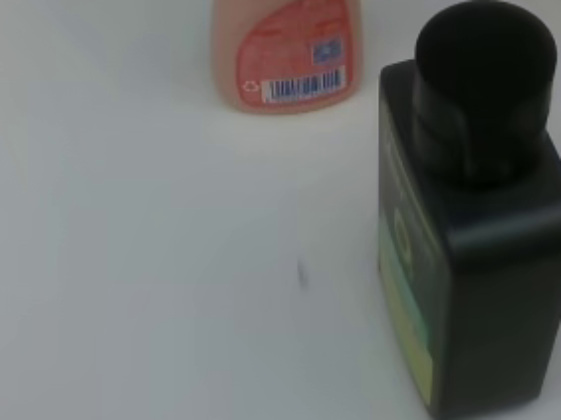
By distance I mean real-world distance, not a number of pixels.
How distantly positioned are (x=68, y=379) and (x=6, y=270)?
1.93 inches

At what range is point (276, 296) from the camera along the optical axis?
411mm

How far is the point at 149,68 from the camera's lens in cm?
46.9

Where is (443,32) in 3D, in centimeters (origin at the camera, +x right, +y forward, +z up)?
(3.7, 27.9, 4.1)

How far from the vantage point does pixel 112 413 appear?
38.9cm

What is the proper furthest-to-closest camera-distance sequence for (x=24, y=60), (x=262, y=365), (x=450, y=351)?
(x=24, y=60)
(x=262, y=365)
(x=450, y=351)

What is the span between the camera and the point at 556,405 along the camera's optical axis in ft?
1.266

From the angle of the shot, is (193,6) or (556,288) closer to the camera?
(556,288)

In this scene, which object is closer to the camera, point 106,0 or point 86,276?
point 86,276

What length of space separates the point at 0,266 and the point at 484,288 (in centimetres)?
19.1

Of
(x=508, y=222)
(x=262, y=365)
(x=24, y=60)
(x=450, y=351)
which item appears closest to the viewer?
(x=508, y=222)

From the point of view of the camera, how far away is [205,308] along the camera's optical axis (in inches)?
16.12

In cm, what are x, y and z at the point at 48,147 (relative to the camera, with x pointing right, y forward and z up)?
(-8.7, 44.8, 2.3)

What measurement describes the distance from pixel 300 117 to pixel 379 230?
9.4 centimetres

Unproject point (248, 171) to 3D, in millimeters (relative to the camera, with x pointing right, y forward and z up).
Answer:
(-12, 441, 14)

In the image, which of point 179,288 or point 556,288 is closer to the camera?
point 556,288

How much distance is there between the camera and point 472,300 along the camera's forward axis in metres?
0.305

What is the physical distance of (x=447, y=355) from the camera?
1.089 feet

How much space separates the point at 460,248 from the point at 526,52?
4.9 centimetres

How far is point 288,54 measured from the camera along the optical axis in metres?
0.426

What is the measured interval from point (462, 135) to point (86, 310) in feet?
0.587

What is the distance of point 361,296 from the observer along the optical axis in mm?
410

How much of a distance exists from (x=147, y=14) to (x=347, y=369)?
0.175m
